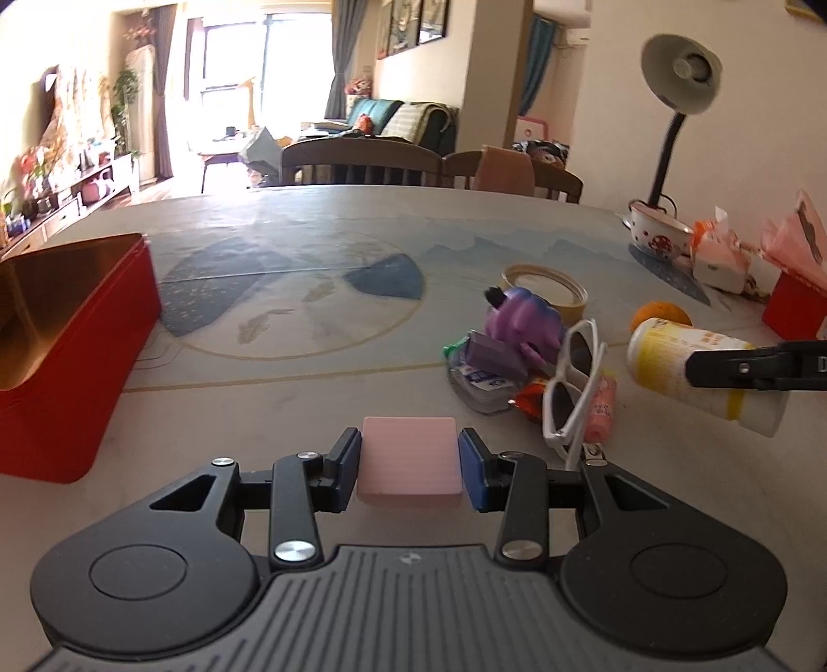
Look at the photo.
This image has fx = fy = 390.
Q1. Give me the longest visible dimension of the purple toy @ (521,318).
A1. 5.7 cm

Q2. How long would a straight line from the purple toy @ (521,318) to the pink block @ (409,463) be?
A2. 11.7 cm

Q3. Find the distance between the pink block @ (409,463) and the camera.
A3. 14.3 cm

